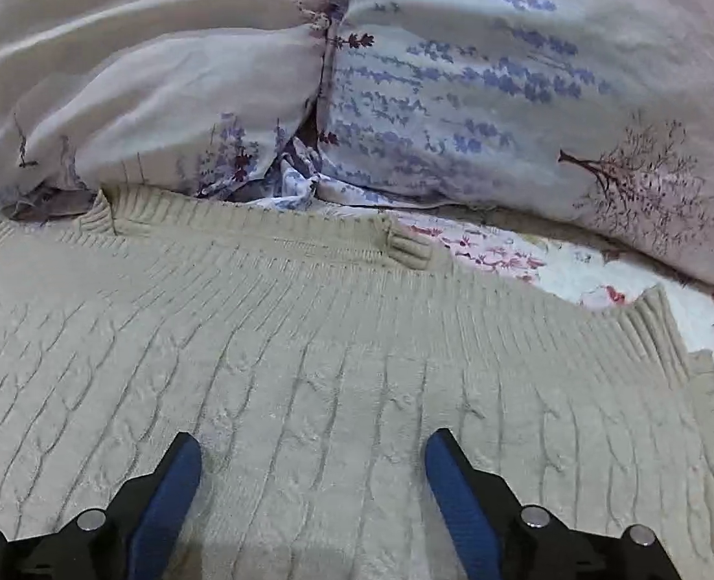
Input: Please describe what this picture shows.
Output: The picture shows a beige cable-knit garment laid out in front of pillows with floral and tree patterns, with two gripper fingers visible at the lower edge.
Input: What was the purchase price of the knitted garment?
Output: The price of the garment cannot be determined from the photograph.
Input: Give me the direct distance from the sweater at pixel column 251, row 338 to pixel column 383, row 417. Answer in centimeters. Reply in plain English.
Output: It comes to 5.7 centimeters.
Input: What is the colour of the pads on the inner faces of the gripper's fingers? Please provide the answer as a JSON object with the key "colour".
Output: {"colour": "blue"}
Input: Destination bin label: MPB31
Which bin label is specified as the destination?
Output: The specified destination bin label is MPB31.
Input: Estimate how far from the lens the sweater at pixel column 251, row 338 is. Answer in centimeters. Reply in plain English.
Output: Roughly 14.3 centimeters.
